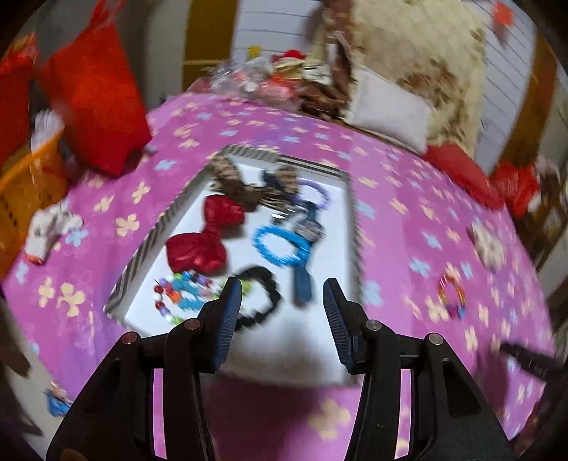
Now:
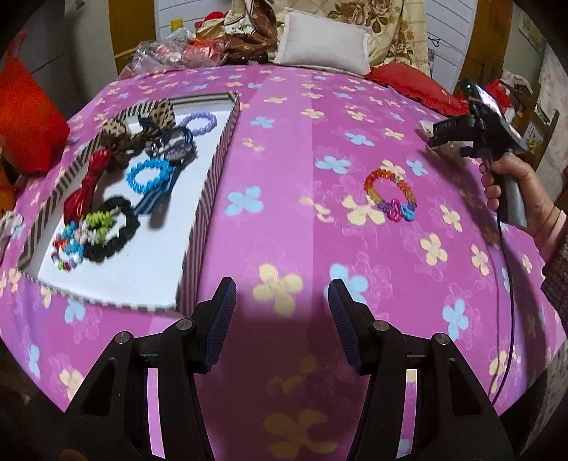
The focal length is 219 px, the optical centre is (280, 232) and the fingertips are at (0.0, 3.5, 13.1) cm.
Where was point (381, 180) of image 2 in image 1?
[447, 285]
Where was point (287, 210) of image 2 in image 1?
[397, 307]
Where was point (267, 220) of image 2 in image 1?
[386, 314]
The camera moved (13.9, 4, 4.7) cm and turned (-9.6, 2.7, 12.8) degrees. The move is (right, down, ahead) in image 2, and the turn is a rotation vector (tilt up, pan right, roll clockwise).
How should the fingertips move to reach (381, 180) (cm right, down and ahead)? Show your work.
Same point in image 1: (447, 285)
Lens distortion: too large to triangulate
Depth ≈ 24.0 cm
Right of the camera ≈ 12.1 cm
Down from the camera ≈ -6.2 cm
From the fingertips = (right, down, depth) - fingertips = (12.1, -6.2, 24.0) - (0.0, 3.5, 13.1) = (12.1, -9.7, 10.9) cm
Between the fingers? no
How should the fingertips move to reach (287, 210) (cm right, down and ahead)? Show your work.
Same point in image 1: (397, 307)
Lens distortion: too large to triangulate
Depth ≈ 20.3 cm
Right of the camera = (x - centre x) · depth / focal length = (287 - 280) · 20.3 / 219 = 0.6 cm
Down from the camera = (y - centre y) · depth / focal length = (210 - 232) · 20.3 / 219 = -2.0 cm
From the fingertips = (right, down, depth) - fingertips = (0.6, -2.0, 20.3) - (0.0, 3.5, 13.1) = (0.6, -5.5, 7.2) cm
Between the fingers? no
